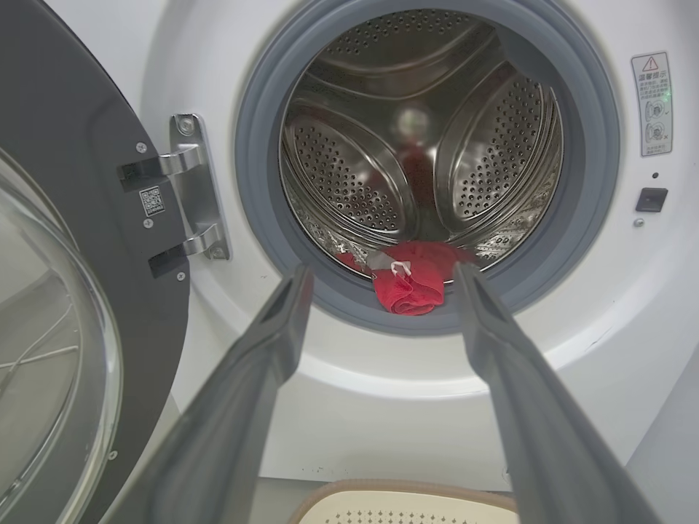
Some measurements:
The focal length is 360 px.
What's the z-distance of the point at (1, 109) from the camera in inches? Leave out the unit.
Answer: 8.1
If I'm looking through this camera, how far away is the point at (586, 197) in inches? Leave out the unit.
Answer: 11.7
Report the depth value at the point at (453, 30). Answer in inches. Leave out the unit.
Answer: 21.7
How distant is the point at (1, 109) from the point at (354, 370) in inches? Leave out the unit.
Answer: 15.0
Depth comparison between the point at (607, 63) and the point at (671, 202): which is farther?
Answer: point at (671, 202)
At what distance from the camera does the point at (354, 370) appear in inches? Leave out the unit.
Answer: 17.6
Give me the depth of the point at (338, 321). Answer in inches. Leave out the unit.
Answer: 16.4
